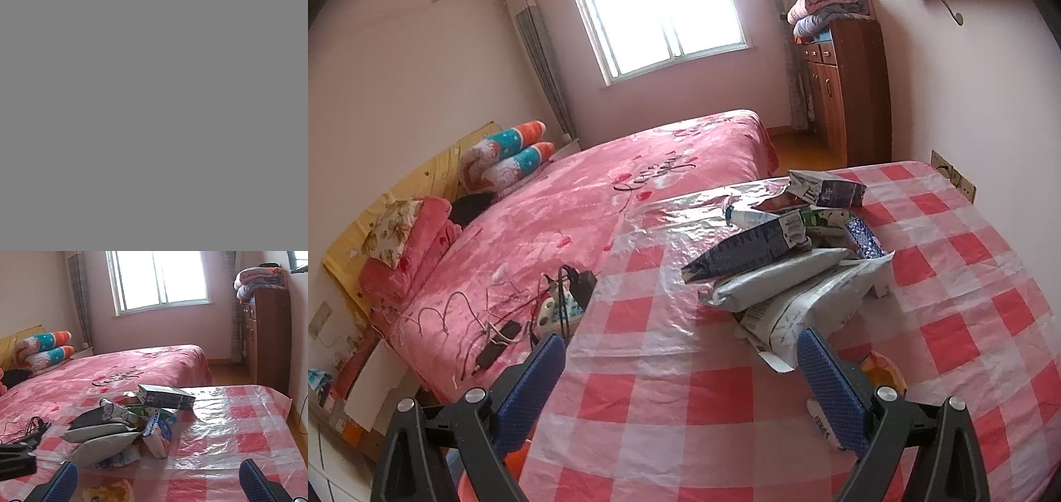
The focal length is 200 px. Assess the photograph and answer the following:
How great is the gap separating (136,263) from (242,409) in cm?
298.8

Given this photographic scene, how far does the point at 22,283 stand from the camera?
7.136 ft

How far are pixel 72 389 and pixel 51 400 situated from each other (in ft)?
0.472

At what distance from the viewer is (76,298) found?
9.781 feet

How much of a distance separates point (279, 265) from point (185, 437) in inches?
71.69

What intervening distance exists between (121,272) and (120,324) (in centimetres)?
86.7

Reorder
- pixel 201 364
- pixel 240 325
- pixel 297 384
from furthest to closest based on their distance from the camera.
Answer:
1. pixel 240 325
2. pixel 201 364
3. pixel 297 384

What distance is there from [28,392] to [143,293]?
2226 millimetres

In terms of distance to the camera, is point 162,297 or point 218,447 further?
point 162,297

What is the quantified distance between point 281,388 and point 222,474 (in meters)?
1.599

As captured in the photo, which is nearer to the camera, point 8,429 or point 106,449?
point 106,449

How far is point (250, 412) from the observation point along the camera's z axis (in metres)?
0.413

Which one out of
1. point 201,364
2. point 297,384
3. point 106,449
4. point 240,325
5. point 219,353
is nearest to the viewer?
point 106,449

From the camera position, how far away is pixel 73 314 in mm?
3107

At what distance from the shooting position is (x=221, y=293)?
2.413 m

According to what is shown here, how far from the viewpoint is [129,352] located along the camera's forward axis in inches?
78.19

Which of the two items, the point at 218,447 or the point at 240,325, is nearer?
the point at 218,447

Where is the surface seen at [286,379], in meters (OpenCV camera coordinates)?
(1.149, -0.010, 1.459)

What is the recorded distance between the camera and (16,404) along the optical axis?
1.181 metres

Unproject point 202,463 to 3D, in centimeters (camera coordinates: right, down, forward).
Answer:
(8.0, 14.0, 29.5)

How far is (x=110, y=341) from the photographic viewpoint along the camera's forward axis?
3183 millimetres

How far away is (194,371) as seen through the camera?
1.411 m

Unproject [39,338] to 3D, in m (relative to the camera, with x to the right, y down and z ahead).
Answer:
(-1.288, -0.474, 1.967)
